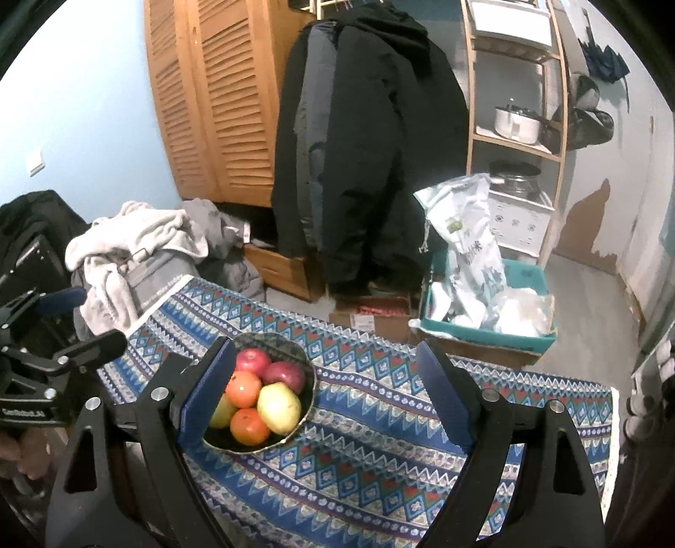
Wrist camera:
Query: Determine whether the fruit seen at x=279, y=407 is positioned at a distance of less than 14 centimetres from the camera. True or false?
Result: False
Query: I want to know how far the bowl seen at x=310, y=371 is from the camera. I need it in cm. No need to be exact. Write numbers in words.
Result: Forty centimetres
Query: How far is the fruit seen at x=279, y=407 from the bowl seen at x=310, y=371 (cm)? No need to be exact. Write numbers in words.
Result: Nine centimetres
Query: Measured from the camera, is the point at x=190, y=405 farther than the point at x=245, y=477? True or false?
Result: False
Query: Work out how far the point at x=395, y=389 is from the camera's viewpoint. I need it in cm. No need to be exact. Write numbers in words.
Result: Thirty-nine centimetres
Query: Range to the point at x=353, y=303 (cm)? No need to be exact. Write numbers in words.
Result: Ninety-three centimetres
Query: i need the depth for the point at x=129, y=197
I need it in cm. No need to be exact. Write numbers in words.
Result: Ninety-three centimetres
